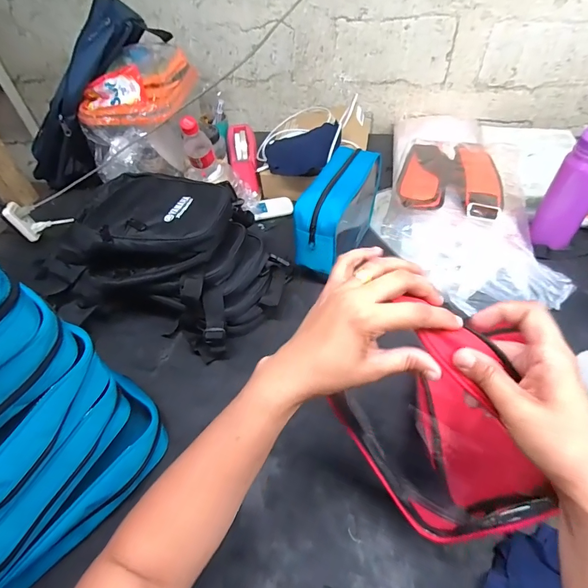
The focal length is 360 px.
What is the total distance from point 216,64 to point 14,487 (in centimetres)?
113.3

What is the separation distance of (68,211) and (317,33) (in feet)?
2.56

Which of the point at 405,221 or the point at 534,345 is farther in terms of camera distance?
the point at 405,221

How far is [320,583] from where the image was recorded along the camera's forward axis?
38.9 cm

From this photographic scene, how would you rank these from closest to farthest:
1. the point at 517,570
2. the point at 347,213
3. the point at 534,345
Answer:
the point at 534,345
the point at 517,570
the point at 347,213

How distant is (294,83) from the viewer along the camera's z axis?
103.7cm

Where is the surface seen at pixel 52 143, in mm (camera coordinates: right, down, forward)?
(-551, -343, 816)

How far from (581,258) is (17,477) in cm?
89.1

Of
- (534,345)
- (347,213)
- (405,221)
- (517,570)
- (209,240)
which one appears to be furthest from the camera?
(347,213)

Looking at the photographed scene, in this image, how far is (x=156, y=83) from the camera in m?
0.76

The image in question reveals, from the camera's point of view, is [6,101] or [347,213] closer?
[347,213]

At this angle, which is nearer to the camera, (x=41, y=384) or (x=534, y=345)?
(x=534, y=345)

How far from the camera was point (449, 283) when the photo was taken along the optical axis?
647mm

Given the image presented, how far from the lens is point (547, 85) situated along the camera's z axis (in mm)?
933

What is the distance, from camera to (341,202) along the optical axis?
58.0 centimetres

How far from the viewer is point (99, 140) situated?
0.79 m

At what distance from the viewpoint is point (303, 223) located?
1.942ft

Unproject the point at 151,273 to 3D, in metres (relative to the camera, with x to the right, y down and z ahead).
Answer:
(-0.224, -0.033, 0.559)

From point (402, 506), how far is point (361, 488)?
92 millimetres

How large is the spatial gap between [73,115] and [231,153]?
1.117 feet

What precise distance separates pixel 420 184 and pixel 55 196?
2.497 ft

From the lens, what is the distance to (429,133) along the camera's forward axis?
0.95 m

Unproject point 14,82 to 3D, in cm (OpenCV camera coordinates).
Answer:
(-91.9, -69.4, 117.2)
